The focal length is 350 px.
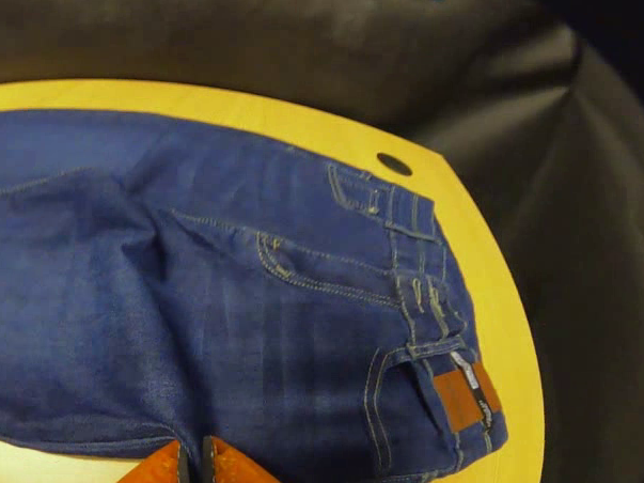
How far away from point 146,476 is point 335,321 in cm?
14.6

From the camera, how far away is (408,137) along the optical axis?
0.624 meters

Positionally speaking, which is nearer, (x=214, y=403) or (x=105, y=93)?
(x=214, y=403)

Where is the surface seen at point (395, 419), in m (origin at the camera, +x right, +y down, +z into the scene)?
(0.051, 0.109, 0.173)

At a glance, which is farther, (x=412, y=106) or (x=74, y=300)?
(x=412, y=106)

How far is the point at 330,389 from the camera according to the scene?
0.168 meters

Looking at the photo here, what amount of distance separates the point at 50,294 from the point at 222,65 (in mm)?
486

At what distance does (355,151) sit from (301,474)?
0.399 metres

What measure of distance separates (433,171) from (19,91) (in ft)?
2.135

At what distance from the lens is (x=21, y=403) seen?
98 mm

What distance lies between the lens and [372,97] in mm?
556

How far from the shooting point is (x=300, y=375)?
16.7 centimetres

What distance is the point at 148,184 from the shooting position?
0.236 metres

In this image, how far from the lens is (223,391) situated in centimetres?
14.4

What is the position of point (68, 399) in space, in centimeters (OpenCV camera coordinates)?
(-11.3, 8.2, 11.0)

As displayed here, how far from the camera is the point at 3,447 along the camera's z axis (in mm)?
79

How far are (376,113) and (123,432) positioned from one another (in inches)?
24.56

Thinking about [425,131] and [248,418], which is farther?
[425,131]

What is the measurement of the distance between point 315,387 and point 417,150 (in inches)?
19.38

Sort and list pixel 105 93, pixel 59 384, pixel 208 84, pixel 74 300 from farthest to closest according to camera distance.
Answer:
pixel 208 84 → pixel 105 93 → pixel 74 300 → pixel 59 384

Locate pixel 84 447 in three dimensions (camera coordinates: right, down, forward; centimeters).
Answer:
(-9.9, 10.4, 9.9)

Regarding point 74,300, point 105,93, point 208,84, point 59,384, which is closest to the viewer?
point 59,384

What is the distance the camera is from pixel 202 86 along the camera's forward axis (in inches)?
19.69
